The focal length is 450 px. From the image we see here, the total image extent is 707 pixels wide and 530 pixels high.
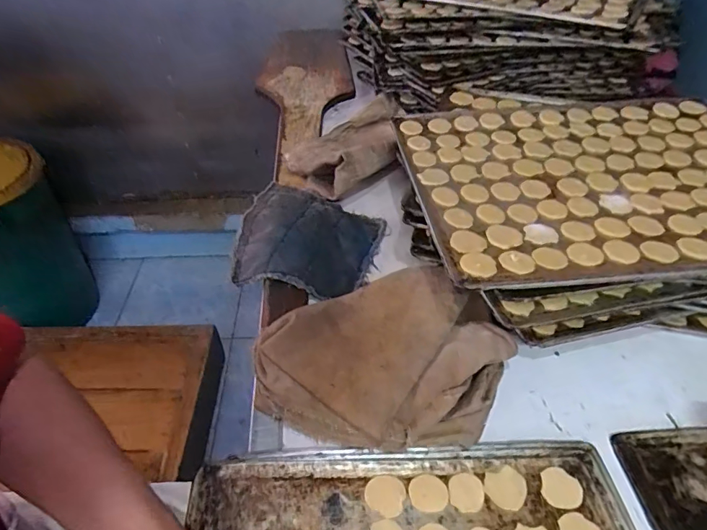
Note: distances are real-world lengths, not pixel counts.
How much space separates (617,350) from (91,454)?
501mm

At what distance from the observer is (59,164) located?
55.57 inches

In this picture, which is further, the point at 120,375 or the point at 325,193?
the point at 120,375

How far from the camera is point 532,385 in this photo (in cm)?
45.2

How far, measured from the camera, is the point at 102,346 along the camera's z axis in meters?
1.161

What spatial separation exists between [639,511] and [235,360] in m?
1.133

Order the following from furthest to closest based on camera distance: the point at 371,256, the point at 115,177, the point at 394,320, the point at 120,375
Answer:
the point at 115,177
the point at 120,375
the point at 371,256
the point at 394,320

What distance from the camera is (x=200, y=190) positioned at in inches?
56.90

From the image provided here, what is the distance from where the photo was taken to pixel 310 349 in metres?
0.439

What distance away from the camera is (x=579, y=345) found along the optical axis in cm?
49.0

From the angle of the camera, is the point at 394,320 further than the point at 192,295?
No

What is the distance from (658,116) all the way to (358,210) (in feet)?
1.407

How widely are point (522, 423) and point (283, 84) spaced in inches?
29.90

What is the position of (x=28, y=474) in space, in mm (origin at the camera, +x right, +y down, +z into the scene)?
(-222, 143, 286)

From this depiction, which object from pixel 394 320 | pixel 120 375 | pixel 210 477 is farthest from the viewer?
pixel 120 375

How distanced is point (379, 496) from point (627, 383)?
0.287 metres

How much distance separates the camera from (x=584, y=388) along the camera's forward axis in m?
0.457

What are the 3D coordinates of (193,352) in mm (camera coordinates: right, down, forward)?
(-436, 238, 1181)

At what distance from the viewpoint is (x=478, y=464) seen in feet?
1.246

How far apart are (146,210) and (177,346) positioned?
508 millimetres

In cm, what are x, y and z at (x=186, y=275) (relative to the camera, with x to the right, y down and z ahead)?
(-61.0, 3.8, 159.2)

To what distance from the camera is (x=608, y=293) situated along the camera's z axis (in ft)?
1.477

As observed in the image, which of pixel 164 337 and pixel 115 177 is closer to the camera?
pixel 164 337
